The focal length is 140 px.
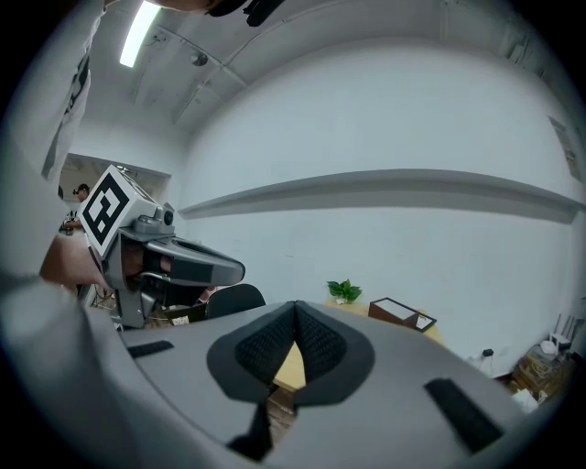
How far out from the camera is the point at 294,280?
102.4 centimetres

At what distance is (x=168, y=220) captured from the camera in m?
0.142

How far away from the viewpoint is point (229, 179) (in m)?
1.260

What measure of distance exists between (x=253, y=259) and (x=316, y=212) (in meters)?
0.736

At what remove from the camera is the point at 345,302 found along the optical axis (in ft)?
2.600

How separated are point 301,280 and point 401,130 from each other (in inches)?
45.82

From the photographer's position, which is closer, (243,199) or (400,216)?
(400,216)

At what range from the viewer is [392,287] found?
68.8 centimetres

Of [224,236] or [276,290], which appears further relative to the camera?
[224,236]

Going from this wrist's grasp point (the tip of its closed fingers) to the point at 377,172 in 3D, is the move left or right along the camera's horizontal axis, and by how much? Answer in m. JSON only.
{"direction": "right", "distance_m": 0.455}

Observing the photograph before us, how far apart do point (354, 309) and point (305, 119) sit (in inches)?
52.09

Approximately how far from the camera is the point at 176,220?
2210 mm

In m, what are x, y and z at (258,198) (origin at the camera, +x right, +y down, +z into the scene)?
(-0.348, -0.342, 1.263)

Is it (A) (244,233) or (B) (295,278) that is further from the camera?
(A) (244,233)

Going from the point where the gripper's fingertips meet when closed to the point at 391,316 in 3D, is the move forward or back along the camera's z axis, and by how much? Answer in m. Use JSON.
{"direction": "forward", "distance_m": 0.361}

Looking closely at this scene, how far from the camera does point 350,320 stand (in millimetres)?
75

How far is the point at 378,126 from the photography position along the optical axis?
2.002 feet

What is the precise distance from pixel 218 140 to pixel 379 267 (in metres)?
2.236

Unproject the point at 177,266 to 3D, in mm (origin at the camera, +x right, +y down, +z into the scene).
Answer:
(-113, 30, 106)

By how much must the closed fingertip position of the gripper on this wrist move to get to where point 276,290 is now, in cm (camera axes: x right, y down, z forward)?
(-15.5, 42.4, 100.2)

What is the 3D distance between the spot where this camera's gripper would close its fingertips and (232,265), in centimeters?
7.4

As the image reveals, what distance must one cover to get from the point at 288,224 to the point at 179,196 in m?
2.637

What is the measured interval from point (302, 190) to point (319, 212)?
0.221 m

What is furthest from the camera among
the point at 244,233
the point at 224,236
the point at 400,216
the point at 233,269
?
the point at 224,236

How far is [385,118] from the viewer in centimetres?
58.8

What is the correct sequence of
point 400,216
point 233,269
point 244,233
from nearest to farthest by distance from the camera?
point 233,269, point 400,216, point 244,233

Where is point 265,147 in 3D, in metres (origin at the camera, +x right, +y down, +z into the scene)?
(-0.242, -0.714, 1.020)
